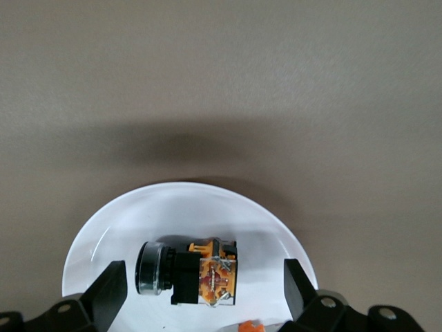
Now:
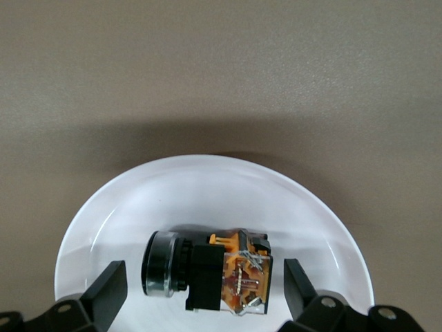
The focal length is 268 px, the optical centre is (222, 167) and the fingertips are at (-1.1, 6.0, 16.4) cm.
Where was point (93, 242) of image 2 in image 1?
[93, 252]
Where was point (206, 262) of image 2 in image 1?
[186, 266]
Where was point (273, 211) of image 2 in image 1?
[240, 223]
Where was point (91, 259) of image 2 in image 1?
[92, 266]
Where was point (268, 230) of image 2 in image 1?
[237, 238]
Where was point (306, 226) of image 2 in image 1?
[265, 234]
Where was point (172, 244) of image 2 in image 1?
[159, 252]
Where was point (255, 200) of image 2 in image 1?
[226, 214]
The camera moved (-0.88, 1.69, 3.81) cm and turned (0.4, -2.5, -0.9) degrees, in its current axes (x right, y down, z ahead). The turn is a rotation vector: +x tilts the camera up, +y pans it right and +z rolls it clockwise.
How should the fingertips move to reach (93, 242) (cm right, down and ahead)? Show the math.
Match in image 1: (93, 252)
Lens distortion: small
Corrected for the turn = (93, 252) rotated by (-0.4, 2.5, 0.9) degrees = (106, 250)
Parallax in x = 106 - 93 = 13 px
Pixels from centre = 106 - 222 = -116 px
Depth = (focal length · move right - pixels from centre · move ahead) / parallax = (268 · (-0.88) - (-116) · 3.81) / 13 = (-235.84 - (-441.96)) / 13 = 206.12 / 13 = 15.9 cm
Right of the camera = (x - centre x) · depth / focal length = (93 - 222) · 15.9 / 268 = -7.7 cm
Down from the camera = (y - centre y) · depth / focal length = (242 - 167) · 15.9 / 268 = 4.4 cm
From the fingertips = (right, down, depth) - fingertips = (-7.7, 4.4, 15.9) - (-1.1, 6.0, 16.4) = (-6.6, -1.6, -0.5) cm
Between the fingers? no
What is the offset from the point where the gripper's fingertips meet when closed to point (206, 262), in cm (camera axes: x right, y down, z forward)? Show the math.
Match in image 1: (186, 266)
Lens distortion: small
Corrected for the turn = (186, 266) rotated by (-0.4, 2.5, 0.9) degrees = (196, 267)
Parallax in x = 196 - 206 = -10 px
Pixels from centre = 196 - 222 = -26 px
Depth = (focal length · move right - pixels from centre · move ahead) / parallax = (268 · (-0.88) - (-26) · 3.81) / (-10) = (-235.84 - (-99.06)) / (-10) = -136.78 / (-10) = 13.7 cm
Right of the camera = (x - centre x) · depth / focal length = (206 - 222) · 13.7 / 268 = -0.8 cm
Down from the camera = (y - centre y) · depth / focal length = (262 - 167) · 13.7 / 268 = 4.9 cm
From the fingertips = (right, down, depth) - fingertips = (-0.8, 4.9, 13.7) - (-1.1, 6.0, 16.4) = (0.3, -1.1, -2.7) cm
Between the fingers? maybe
